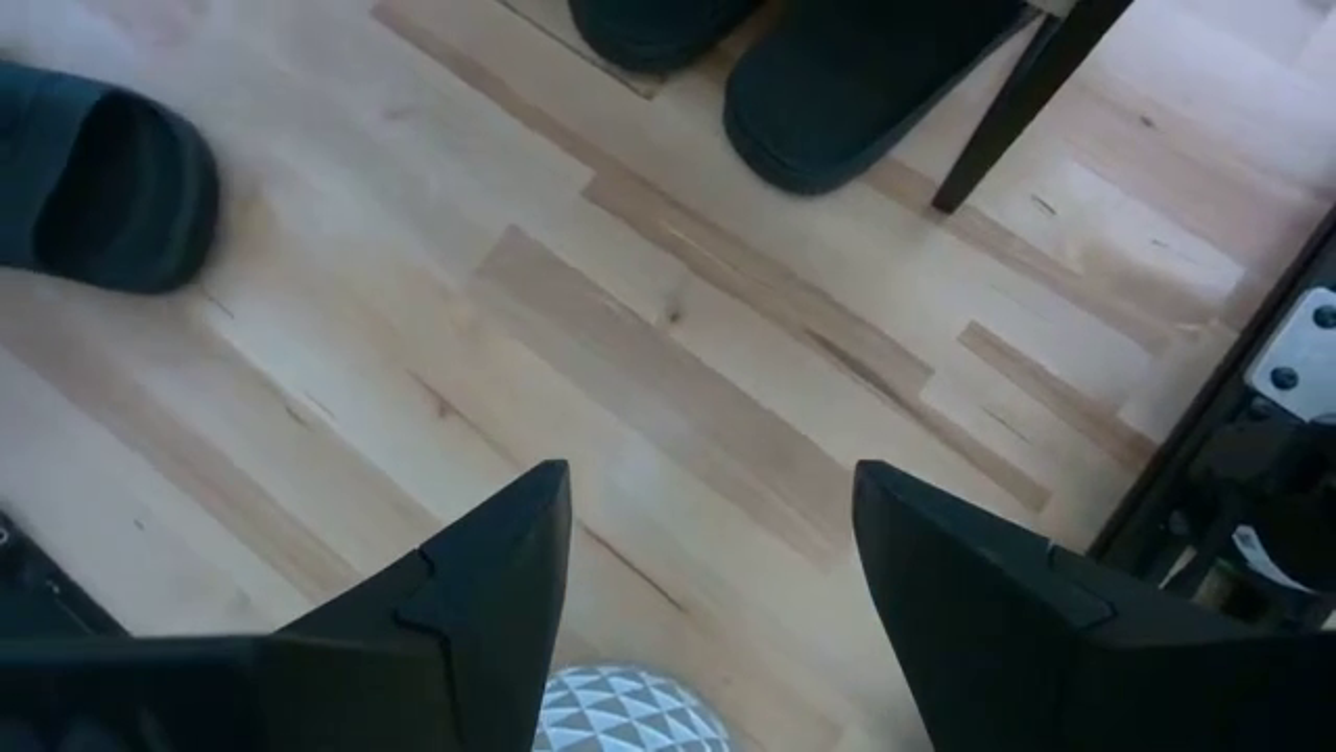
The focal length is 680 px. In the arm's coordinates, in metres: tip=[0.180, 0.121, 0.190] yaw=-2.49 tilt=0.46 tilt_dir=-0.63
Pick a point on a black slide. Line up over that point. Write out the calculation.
Black slide: at (109, 174)
Spot straight below the gripper: (755, 455)
Offset right in the picture ≈ -0.319 m
Offset up in the picture ≈ 0.136 m
Picture right, in the arm's axes = (cos(yaw), sin(yaw)) = (cos(-2.49), sin(-2.49)) = (-0.795, -0.606)
Picture up, in the arm's axes = (-sin(yaw), cos(yaw)) = (0.606, -0.795)
Move = offset right × picture right + offset up × picture up = -0.319 × (-0.795, -0.606) + 0.136 × (0.606, -0.795) = (0.336, 0.085) m
Target = tip + move = (0.180, 0.121) + (0.336, 0.085) = (0.516, 0.206) m
Distance to move = √(0.336² + 0.085²) = 0.347 m
Lined up before the move (within 0.02 m)? 0.347 ≥ 0.02, so no
